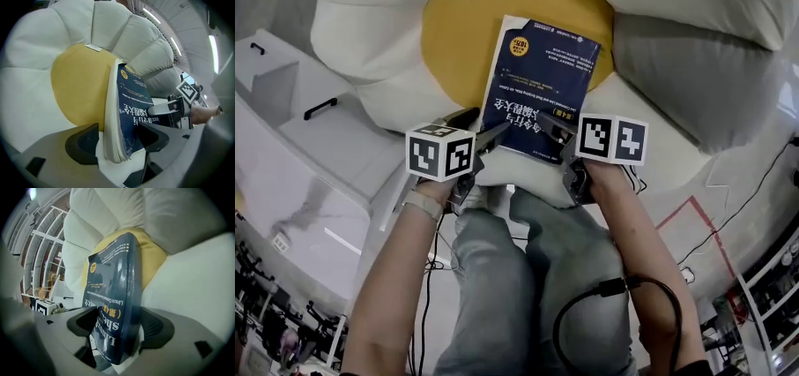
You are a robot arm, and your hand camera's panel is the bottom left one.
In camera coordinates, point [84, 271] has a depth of 0.274 m.
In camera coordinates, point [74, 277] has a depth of 0.301 m.
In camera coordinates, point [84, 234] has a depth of 0.232 m.
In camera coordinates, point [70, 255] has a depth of 0.279 m.
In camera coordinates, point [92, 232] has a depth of 0.230 m.
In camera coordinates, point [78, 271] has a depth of 0.301 m.
